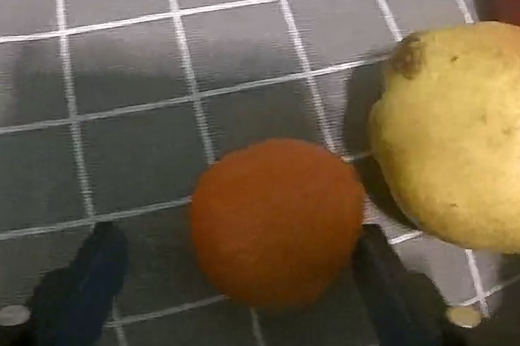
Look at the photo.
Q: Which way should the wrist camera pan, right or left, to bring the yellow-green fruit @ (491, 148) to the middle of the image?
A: right
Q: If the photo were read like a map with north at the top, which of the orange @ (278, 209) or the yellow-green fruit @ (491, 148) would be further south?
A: the orange
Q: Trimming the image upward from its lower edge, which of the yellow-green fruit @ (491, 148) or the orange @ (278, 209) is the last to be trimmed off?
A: the yellow-green fruit
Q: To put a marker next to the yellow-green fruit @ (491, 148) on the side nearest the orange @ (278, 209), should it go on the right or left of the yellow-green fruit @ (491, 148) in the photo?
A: left
